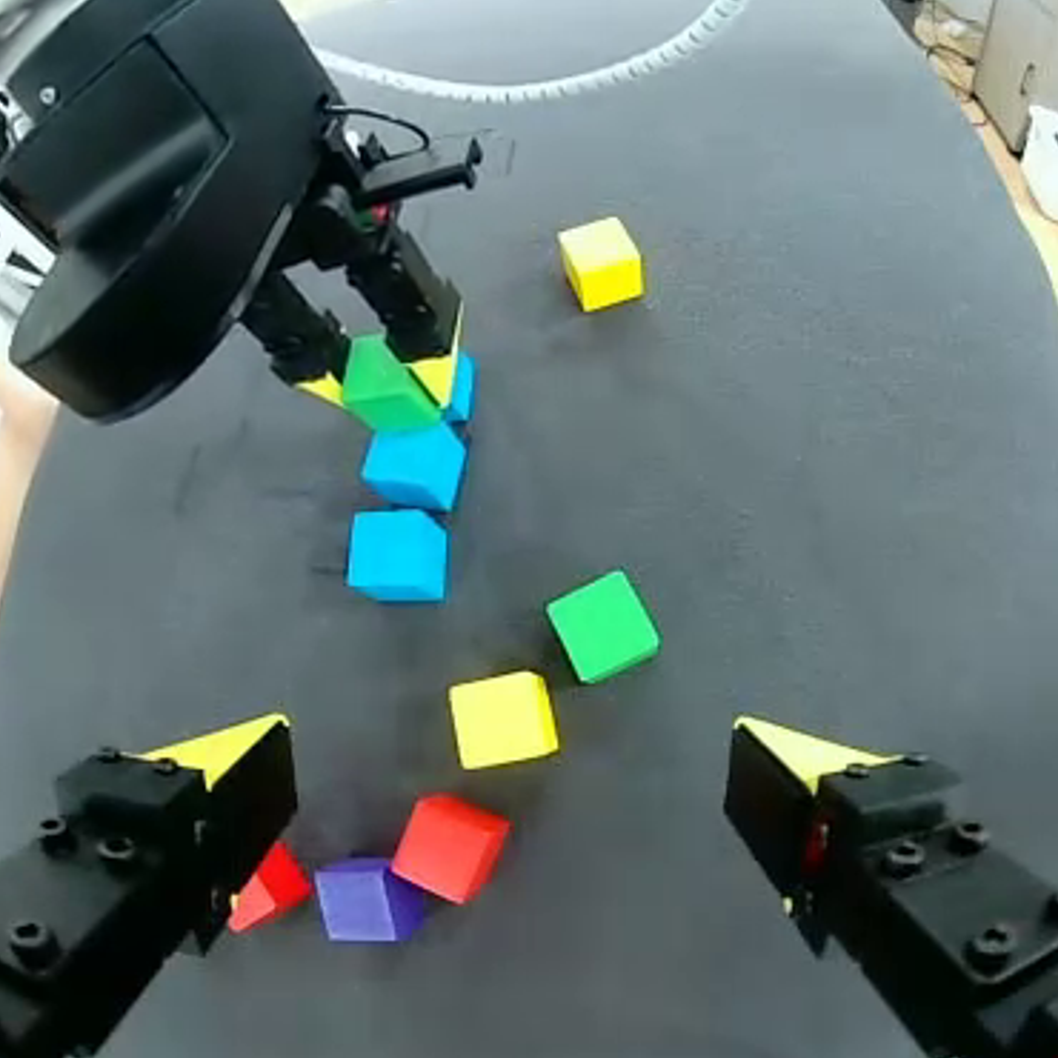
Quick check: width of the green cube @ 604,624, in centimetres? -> 3.0 cm.
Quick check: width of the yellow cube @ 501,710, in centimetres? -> 3.3 cm.
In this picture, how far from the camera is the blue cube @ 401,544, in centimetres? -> 22.9 cm.
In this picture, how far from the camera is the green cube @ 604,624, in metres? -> 0.201 m.
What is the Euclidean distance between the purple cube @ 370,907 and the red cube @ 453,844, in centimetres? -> 4.3 cm.
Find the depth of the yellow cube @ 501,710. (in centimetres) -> 19.8 cm.
